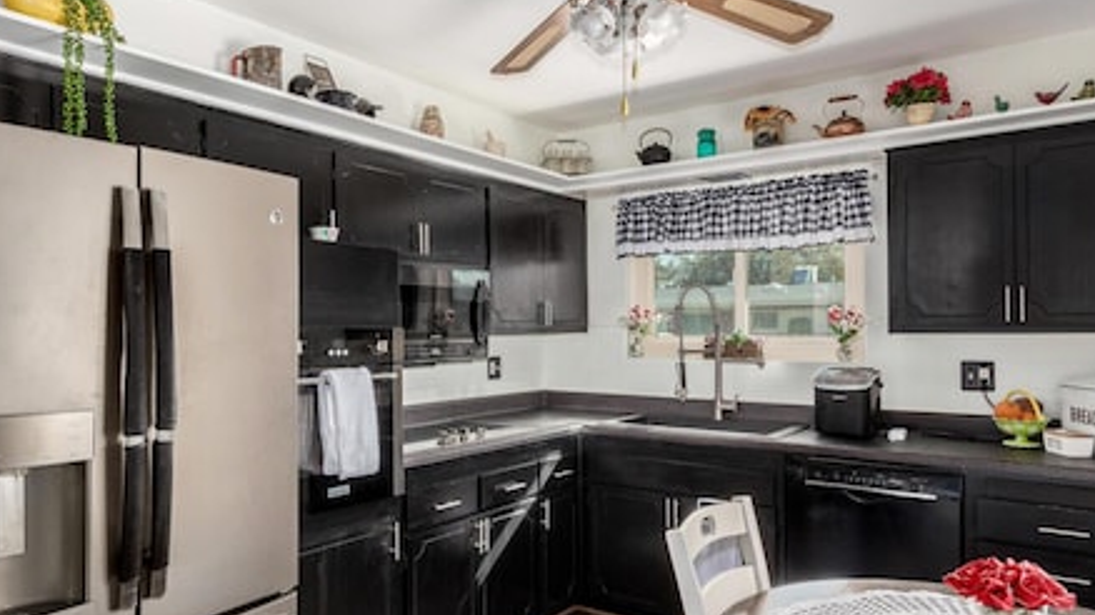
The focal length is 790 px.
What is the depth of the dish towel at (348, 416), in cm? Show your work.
Opposite edges: (343, 367), (352, 479)
Actual span ≈ 37.0 cm
Apparent span = √((352 - 343)² + (479 - 367)²) = 112 px
Depth = focal length · actual span / apparent span = 790 · 37.0 / 112 = 261.0 cm
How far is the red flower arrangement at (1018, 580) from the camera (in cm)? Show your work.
Opposite edges: (943, 582), (1065, 586)
Actual span ≈ 22.3 cm
Apparent span = √((1065 - 943)² + (586 - 582)²) = 122 px
Depth = focal length · actual span / apparent span = 790 · 22.3 / 122 = 144.4 cm
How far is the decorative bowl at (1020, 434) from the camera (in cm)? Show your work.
Opposite edges: (994, 424), (1045, 427)
Actual span ≈ 20.6 cm
Apparent span = √((1045 - 994)² + (427 - 424)²) = 51 px
Depth = focal length · actual span / apparent span = 790 · 20.6 / 51 = 319.1 cm
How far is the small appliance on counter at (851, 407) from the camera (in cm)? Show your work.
Opposite edges: (847, 366), (847, 440)
Actual span ≈ 32.3 cm
Apparent span = 440 - 366 = 74 px
Depth = focal length · actual span / apparent span = 790 · 32.3 / 74 = 344.8 cm
